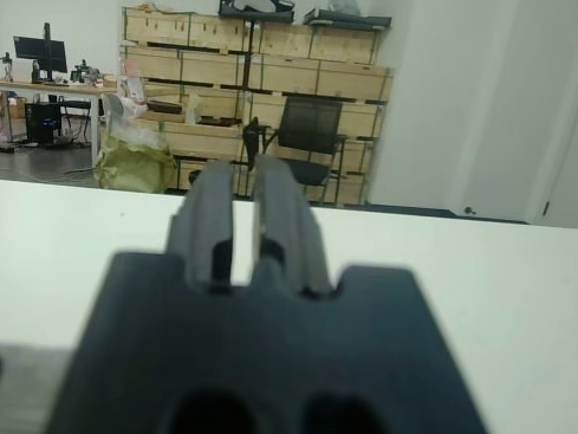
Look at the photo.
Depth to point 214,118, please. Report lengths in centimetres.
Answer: about 279.6 centimetres
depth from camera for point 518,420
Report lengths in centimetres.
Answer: about 27.4 centimetres
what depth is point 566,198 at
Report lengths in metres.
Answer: about 2.181 metres
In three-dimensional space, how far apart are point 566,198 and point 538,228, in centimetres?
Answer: about 183.1 centimetres
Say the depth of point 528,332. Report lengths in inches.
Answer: about 15.1 inches
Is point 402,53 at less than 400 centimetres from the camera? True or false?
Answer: true
